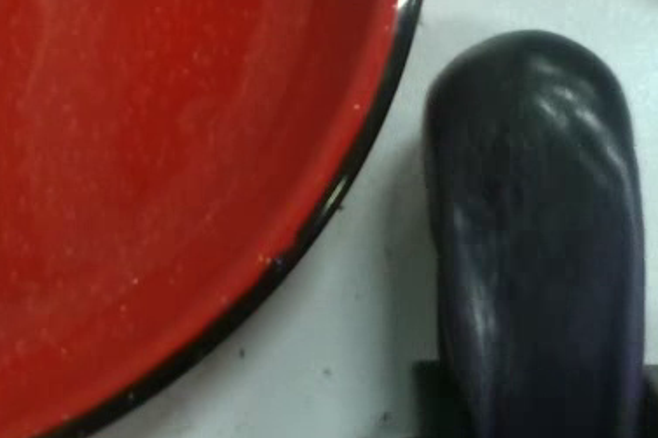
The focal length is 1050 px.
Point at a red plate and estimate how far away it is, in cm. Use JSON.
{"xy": [112, 37], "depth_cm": 22.4}
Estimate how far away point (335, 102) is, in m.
0.21
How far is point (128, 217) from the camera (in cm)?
21.8
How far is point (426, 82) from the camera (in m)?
0.22
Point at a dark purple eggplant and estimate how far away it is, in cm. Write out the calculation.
Position in the image: (531, 164)
Endpoints: (439, 317), (643, 300)
Size in the image = √((643 − 439)² + (317 − 300)²) = 205 px
True size ≈ 3.1 cm
Distance = focal length × true size / size in the image = 1050 × 3.1 / 205 = 15.9 cm
